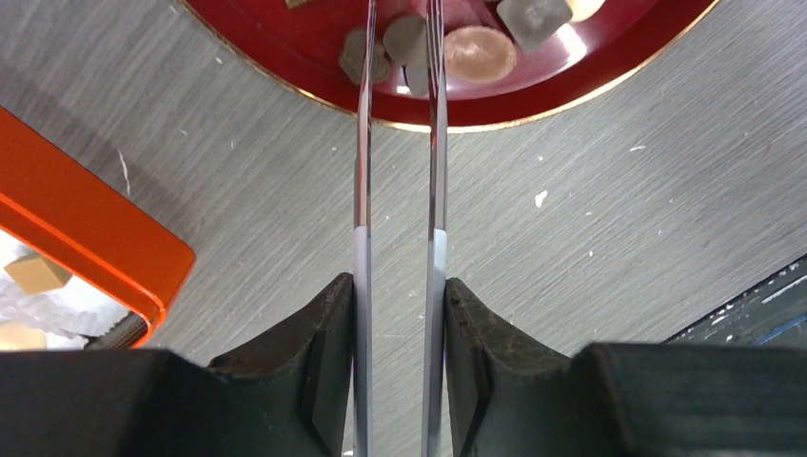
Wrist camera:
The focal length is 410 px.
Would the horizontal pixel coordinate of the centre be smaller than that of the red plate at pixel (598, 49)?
yes
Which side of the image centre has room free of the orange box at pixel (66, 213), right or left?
right
